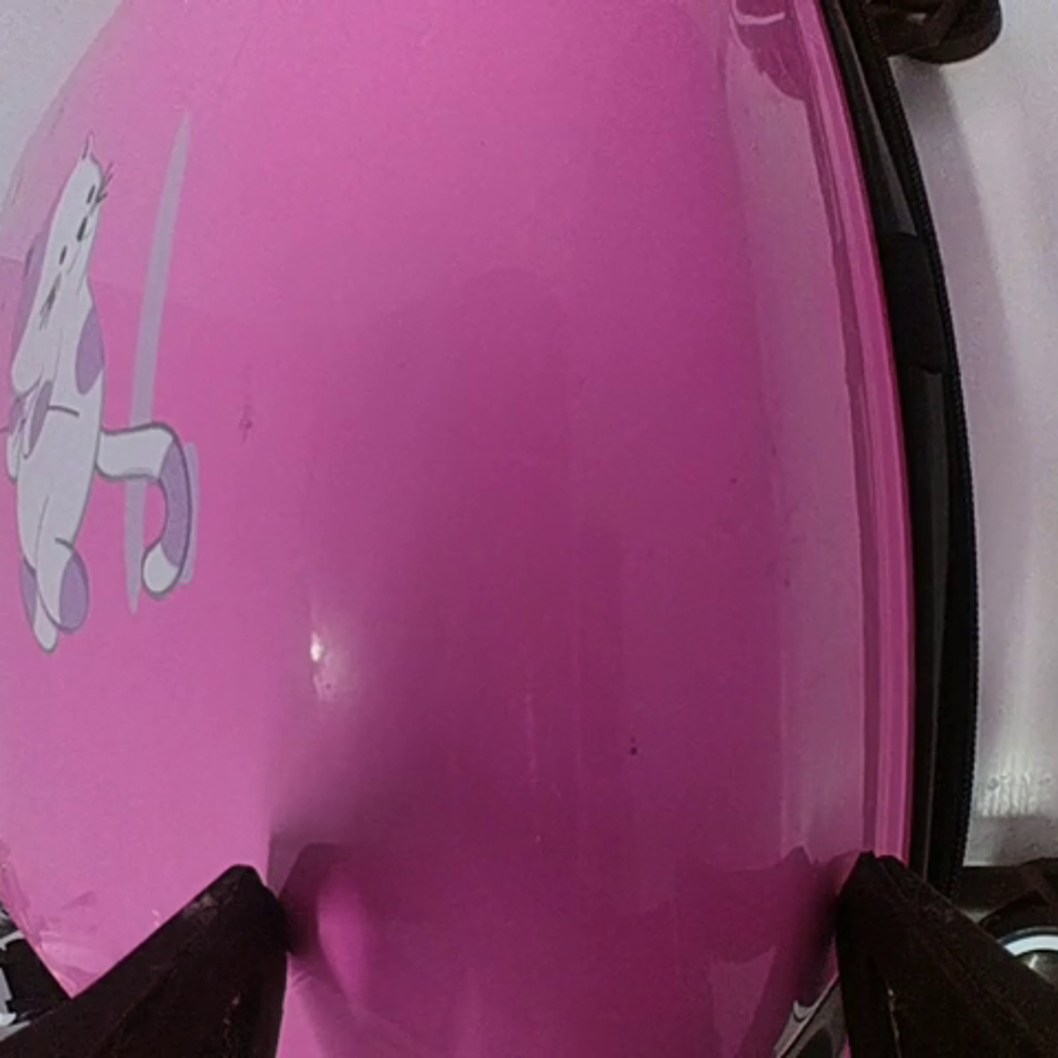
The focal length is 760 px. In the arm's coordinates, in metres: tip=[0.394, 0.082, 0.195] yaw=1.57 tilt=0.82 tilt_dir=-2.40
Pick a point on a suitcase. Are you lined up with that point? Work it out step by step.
Suitcase: pixel (459, 549)
Where the gripper would land, going straight down: (564, 909)
Error right in the image ≈ 0.002 m
Error up in the image ≈ 0.048 m
Image right, in the arm's axes = (cos(yaw), sin(yaw)) = (cos(1.57), sin(1.57)) = (0.001, 1.000)
Image up, in the arm's axes = (-sin(yaw), cos(yaw)) = (-1.000, 0.001)
Move = error right × image right + error up × image up = 0.002 × (0.001, 1.000) + 0.048 × (-1.000, 0.001) = (-0.048, 0.002) m
Target = tip + move = (0.394, 0.082) + (-0.048, 0.002) = (0.346, 0.084) m
Distance to move = √((-0.048)² + 0.002²) = 0.048 m
Lined up (within 0.02 m)? 0.048 ≥ 0.02, so no
